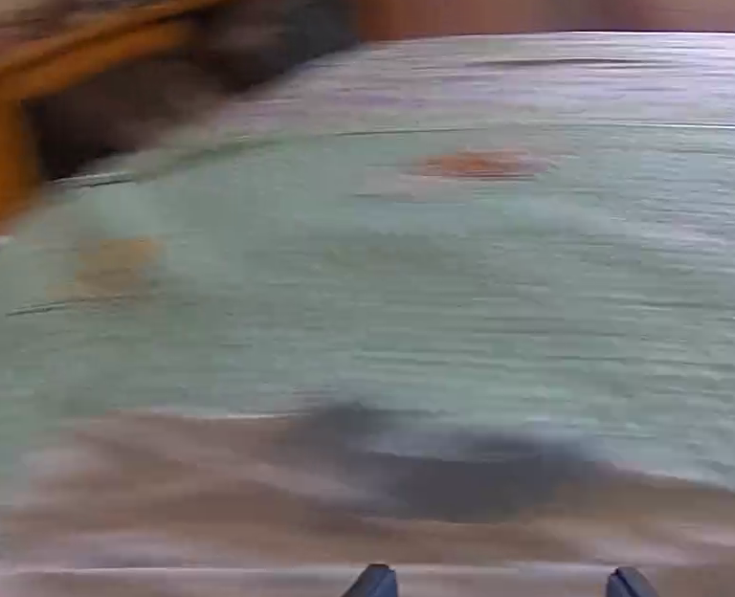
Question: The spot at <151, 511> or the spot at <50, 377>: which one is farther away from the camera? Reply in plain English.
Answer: Probably the spot at <50, 377>.

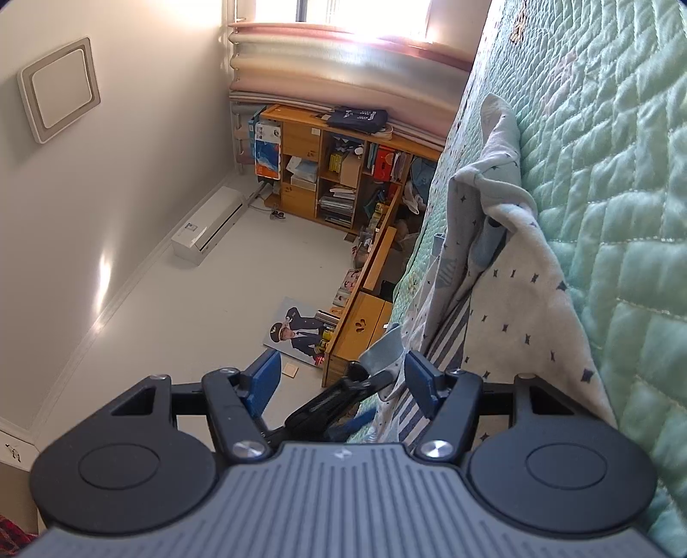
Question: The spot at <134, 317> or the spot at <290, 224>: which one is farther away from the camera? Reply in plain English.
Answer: Probably the spot at <290, 224>.

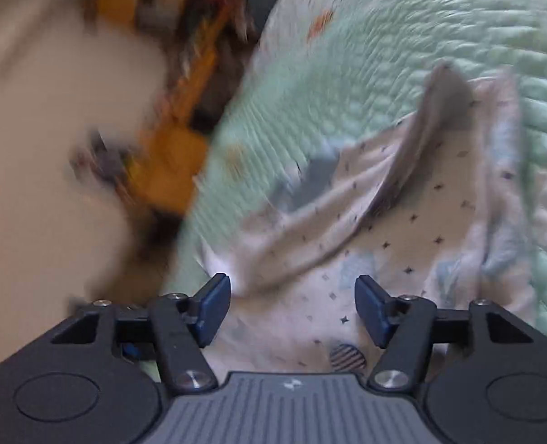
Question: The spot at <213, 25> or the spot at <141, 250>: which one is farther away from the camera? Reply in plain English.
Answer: Probably the spot at <213, 25>.

